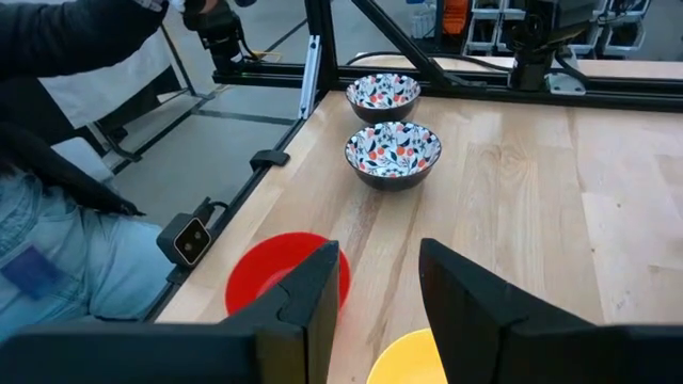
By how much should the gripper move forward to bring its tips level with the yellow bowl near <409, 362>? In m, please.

Roughly 0.12 meters ahead of the tips.

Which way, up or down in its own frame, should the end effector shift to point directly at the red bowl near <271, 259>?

In the tool frame, the vertical direction toward the red bowl near <271, 259> is down.

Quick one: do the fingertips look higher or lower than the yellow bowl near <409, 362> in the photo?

In the photo, the fingertips appear higher than the yellow bowl near <409, 362>.

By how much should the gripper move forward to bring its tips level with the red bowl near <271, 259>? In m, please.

Roughly 0.23 meters ahead of the tips.

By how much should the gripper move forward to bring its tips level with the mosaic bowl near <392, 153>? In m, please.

Roughly 0.40 meters ahead of the tips.

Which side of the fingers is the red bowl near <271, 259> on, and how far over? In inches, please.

Roughly 3 inches left for the red bowl near <271, 259>.

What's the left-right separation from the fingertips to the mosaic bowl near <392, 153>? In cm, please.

Probably 6 centimeters right.

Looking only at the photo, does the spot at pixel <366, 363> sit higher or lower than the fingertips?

The spot at pixel <366, 363> is lower in the photo.

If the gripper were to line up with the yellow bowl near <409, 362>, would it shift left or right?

Right, judging by the image.

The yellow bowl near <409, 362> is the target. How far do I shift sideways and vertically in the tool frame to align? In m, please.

Aligning the claw with the yellow bowl near <409, 362> in the tool frame takes 0.04 meters right and 0.17 meters down.

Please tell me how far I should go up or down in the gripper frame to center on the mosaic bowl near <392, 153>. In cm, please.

The up/down move of the end effector in its own frame that lines it up with the mosaic bowl near <392, 153> is 7 centimeters down.

